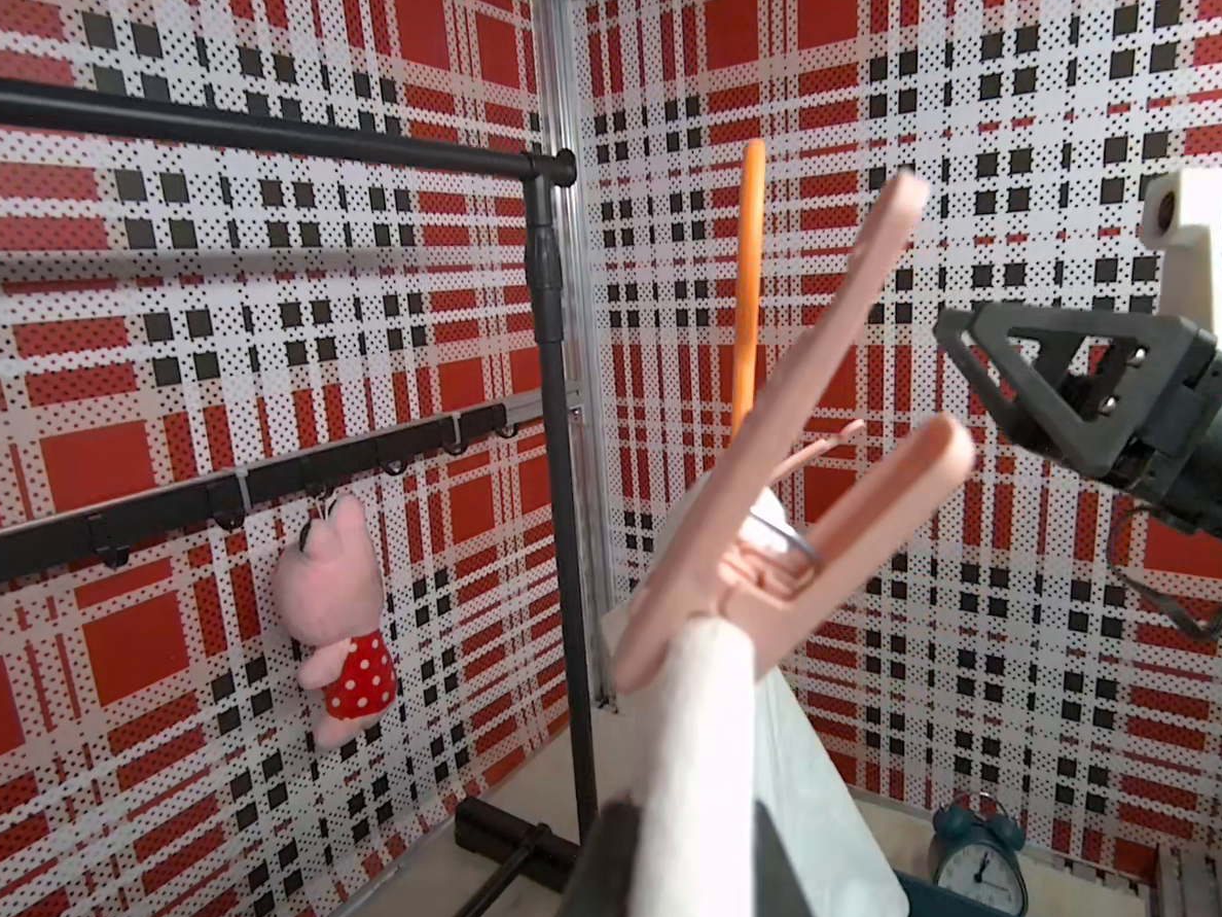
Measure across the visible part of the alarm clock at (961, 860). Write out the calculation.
Actual size ≈ 8.1 cm
Edge pixels: (929, 860), (1017, 860)
Size in pixels = 1017 - 929 = 88 px
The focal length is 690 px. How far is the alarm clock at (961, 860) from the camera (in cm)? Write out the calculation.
Depth = focal length · actual size / size in pixels = 690 · 8.1 / 88 = 63.5 cm
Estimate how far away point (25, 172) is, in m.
0.483
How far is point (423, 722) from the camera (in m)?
0.857
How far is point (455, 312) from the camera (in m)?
0.818
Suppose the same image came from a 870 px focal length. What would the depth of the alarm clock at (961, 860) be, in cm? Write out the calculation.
Depth = focal length · actual size / size in pixels = 870 · 8.1 / 88 = 80.1 cm
